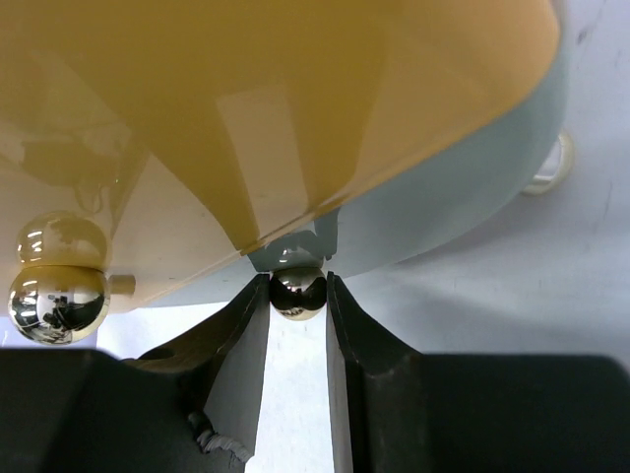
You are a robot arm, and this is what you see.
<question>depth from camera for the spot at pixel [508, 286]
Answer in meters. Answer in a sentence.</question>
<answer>The range from the camera to the spot at pixel [508, 286] is 0.143 meters.</answer>
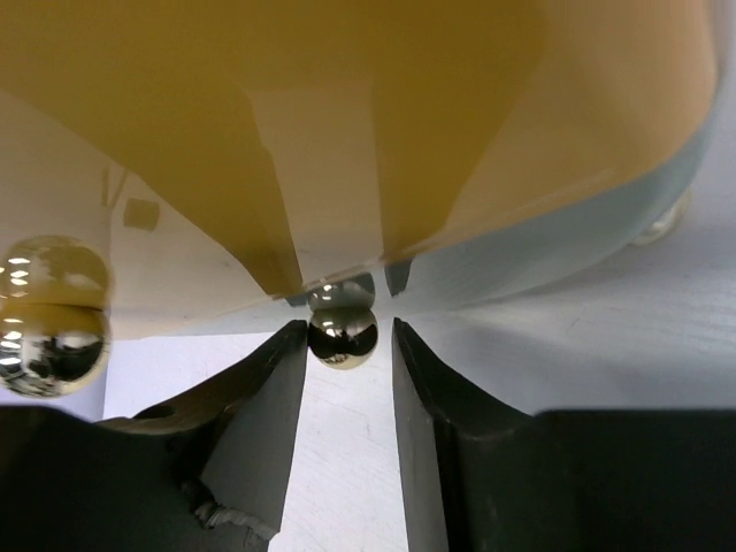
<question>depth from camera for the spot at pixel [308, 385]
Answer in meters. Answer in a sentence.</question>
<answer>The range from the camera to the spot at pixel [308, 385] is 0.262 meters.</answer>
